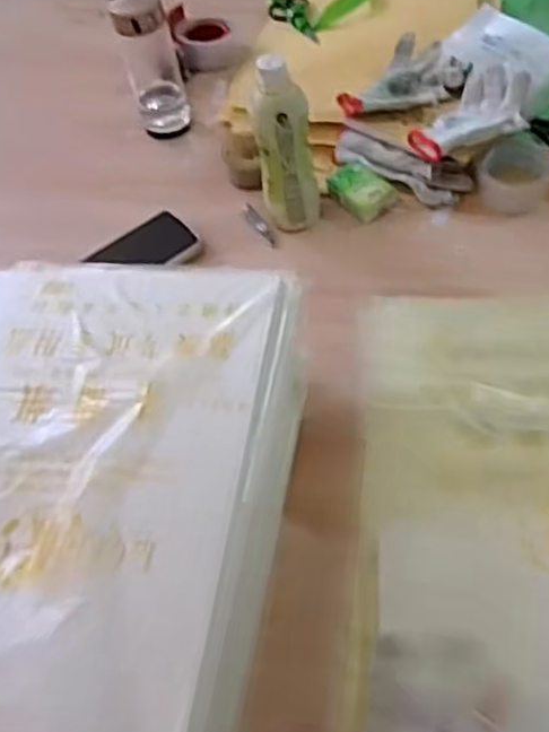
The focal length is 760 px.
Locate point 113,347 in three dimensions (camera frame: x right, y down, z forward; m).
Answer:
(-0.127, -0.020, 0.656)

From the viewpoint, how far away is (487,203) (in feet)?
2.887

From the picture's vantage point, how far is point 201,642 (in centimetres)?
51.9

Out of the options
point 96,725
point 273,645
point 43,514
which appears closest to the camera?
point 96,725

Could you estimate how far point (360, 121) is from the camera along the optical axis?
0.929 metres

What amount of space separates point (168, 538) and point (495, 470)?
0.919 ft

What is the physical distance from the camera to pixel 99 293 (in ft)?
2.270

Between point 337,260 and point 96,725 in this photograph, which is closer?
point 96,725

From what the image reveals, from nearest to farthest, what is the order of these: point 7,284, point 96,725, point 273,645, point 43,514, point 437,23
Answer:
point 96,725, point 43,514, point 273,645, point 7,284, point 437,23

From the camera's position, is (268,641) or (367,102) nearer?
(268,641)

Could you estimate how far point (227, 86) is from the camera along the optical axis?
1056 mm

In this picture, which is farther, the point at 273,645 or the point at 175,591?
the point at 273,645

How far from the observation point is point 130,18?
2.901 ft

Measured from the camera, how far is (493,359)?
68.3 cm

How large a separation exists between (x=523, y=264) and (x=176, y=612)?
574mm

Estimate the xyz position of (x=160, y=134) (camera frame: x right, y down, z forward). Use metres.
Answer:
(-0.152, -0.314, 1.028)

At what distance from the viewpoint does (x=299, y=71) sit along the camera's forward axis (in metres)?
1.023

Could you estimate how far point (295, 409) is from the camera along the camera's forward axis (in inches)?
27.70

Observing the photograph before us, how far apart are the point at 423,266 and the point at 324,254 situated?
0.403 feet

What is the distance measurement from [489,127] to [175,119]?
42.4 centimetres

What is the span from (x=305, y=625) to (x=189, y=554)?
0.149 metres

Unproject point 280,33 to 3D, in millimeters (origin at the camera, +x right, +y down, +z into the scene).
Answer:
(7, -498, 1093)

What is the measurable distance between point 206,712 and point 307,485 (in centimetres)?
24.2
